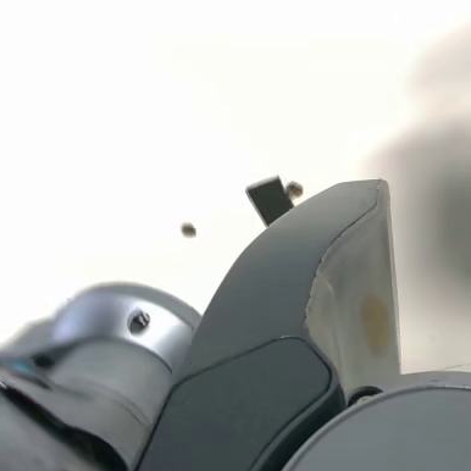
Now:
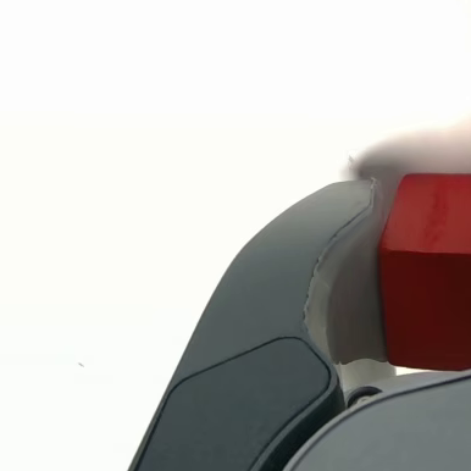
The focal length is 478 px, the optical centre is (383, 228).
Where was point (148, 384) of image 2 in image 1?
[227, 90]
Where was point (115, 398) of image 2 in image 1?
[172, 115]
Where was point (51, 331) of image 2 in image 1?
out of view
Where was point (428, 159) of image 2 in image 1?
out of view
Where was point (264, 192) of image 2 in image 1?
out of view
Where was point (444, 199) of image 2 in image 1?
out of view
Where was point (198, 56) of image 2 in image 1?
out of view
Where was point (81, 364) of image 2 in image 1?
[150, 55]
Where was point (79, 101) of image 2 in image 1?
out of view
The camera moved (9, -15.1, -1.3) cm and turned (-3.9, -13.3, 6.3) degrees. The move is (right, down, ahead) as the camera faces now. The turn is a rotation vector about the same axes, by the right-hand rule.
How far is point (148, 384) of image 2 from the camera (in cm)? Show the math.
Match in image 1: (227, 90)
Lens distortion: small
Without the rotation = (227, 90) rotated by (3.9, 13.3, -6.3) degrees = (326, 73)
Disparity in y = 73 − 384 = -311 px
Pixels from centre = 73 − 228 = -155 px
Depth = (focal length × move down − pixels from centre × move ahead) / disparity = (478 × (-15.1) − (-155) × (-1.3)) / (-311) = (-7217.8 − 201.5) / (-311) = -7419.3 / (-311) = 23.9 cm
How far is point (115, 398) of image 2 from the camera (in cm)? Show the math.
Match in image 1: (172, 115)
Lens distortion: small
Without the rotation = (172, 115) rotated by (3.9, 13.3, -6.3) degrees = (280, 106)
Disparity in y = 106 − 398 = -292 px
Pixels from centre = 106 − 228 = -122 px
Depth = (focal length × move down − pixels from centre × move ahead) / disparity = (478 × (-15.1) − (-122) × (-1.3)) / (-292) = (-7217.8 − 158.6) / (-292) = -7376.4 / (-292) = 25.3 cm
